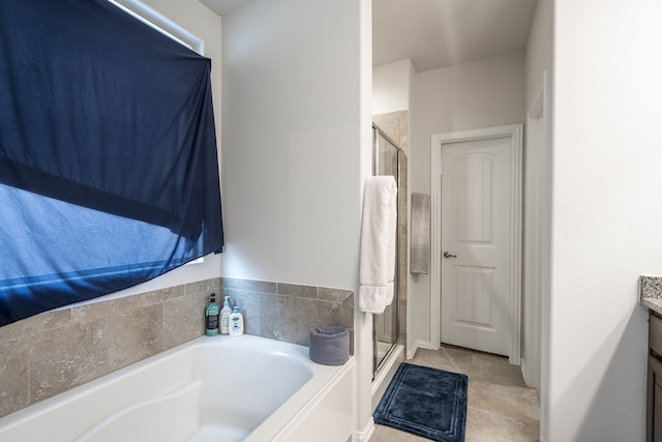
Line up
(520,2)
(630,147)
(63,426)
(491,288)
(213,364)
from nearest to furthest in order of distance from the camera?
(63,426)
(630,147)
(213,364)
(520,2)
(491,288)

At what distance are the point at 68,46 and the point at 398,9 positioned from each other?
2.01m

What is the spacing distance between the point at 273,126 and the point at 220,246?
0.84 m

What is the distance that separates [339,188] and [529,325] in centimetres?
193

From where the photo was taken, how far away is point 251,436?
1.03m

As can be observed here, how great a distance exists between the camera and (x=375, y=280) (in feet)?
5.19

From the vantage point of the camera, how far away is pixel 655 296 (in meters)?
1.36

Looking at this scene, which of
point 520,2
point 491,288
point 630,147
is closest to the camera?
point 630,147

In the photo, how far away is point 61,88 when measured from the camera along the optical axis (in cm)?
122

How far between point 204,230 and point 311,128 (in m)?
0.90

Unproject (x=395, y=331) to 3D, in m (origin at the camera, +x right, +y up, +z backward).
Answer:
(0.58, -1.00, -2.70)

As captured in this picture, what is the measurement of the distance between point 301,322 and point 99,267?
104cm

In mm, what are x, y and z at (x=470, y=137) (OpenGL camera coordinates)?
(1332, 802, -2869)

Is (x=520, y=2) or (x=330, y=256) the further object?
(x=520, y=2)

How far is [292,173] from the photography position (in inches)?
71.4

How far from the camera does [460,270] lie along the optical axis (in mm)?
2984

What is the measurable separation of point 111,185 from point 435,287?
8.99 ft

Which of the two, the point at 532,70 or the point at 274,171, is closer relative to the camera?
the point at 274,171

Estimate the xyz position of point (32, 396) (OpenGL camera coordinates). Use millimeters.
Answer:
(-1182, -696, -1187)

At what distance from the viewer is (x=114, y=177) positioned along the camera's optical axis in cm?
140

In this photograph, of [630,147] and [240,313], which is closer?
[630,147]

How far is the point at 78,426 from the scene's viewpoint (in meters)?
1.24

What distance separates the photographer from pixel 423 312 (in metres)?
3.02
